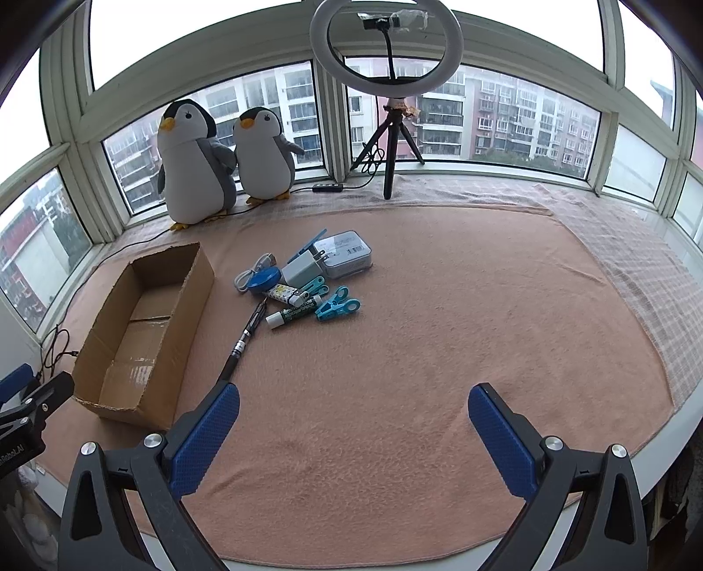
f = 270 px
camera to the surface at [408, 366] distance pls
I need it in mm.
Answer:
275mm
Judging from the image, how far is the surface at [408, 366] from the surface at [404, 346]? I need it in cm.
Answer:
2.4cm
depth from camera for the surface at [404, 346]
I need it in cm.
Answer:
29.0cm
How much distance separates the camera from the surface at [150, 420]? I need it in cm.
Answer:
20.0cm
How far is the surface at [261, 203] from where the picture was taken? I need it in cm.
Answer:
56.6cm
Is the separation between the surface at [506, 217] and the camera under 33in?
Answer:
yes
